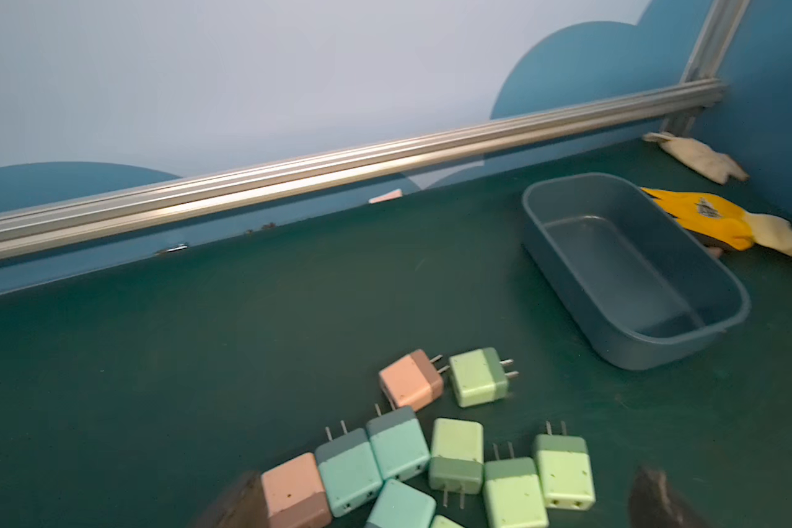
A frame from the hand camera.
how much further does the gripper need to advance to be level with the plugs at pixel (x=455, y=456)
Approx. 0.147m.
how much further does the gripper need to advance to be level with the pink plug at pixel (x=294, y=498)
Approx. 0.117m.
Find the gripper displacement, left-right and up-down in the camera view, that aligns it with the pink plug at pixel (x=294, y=498).
Correction is 0.106m to the left and 0.196m down.
